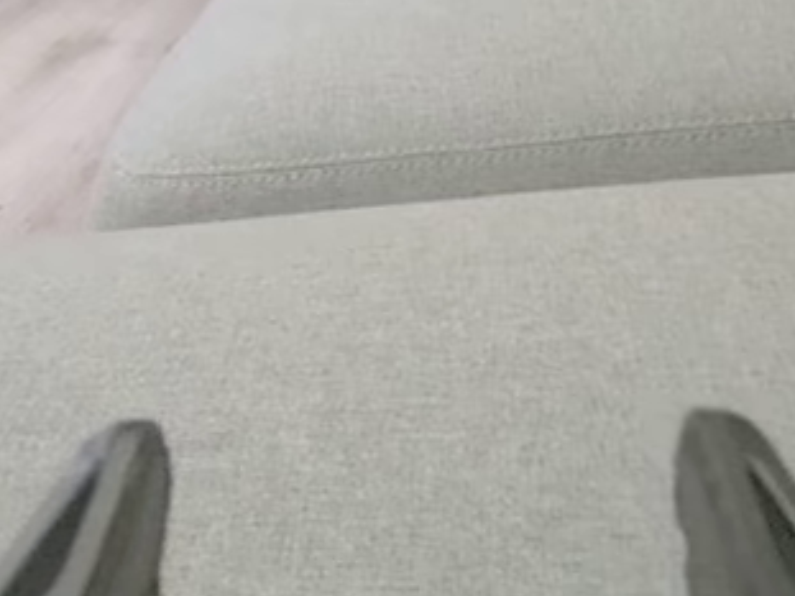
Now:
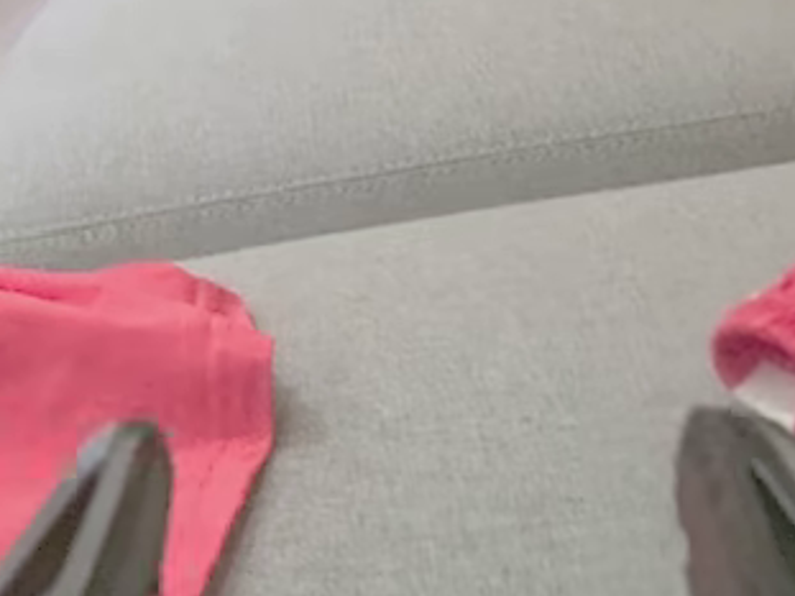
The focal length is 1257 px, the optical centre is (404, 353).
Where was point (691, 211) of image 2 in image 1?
out of view
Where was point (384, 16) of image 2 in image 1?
out of view
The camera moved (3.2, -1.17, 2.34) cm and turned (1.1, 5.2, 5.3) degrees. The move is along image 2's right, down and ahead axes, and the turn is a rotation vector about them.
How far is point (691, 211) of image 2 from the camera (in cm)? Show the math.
In image 1: out of view, so can't triangulate
Estimated depth ≈ 41.8 cm
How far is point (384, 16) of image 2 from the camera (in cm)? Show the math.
In image 1: out of view, so can't triangulate
Estimated depth ≈ 69.4 cm
